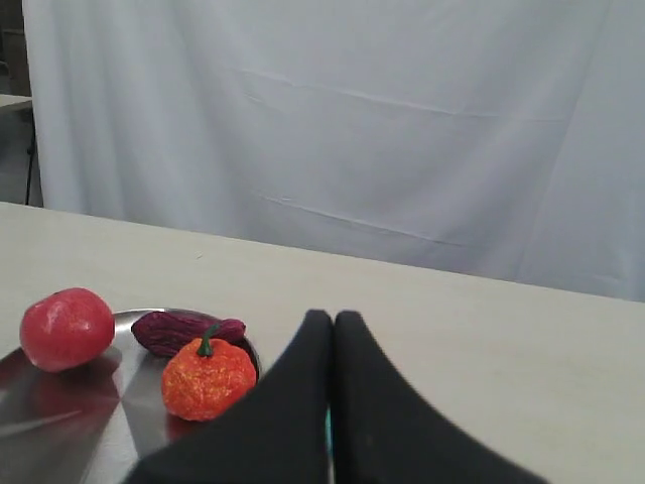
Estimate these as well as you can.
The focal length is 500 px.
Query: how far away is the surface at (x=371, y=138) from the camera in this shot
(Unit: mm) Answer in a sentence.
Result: The estimated depth of the surface at (x=371, y=138) from the camera is 1082mm.
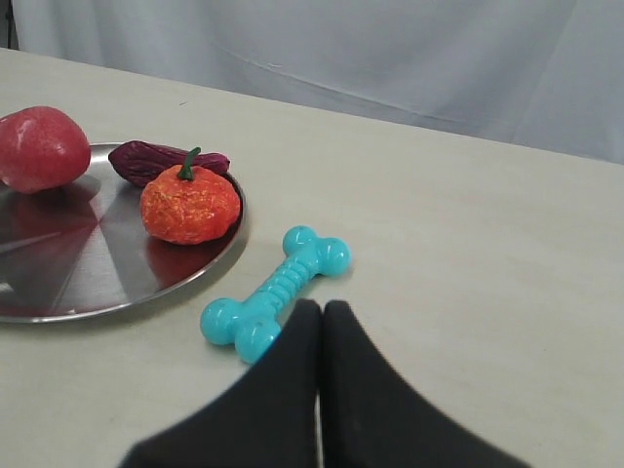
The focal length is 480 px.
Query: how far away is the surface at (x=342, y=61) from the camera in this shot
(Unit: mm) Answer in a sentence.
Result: The estimated depth of the surface at (x=342, y=61) from the camera is 1066mm.
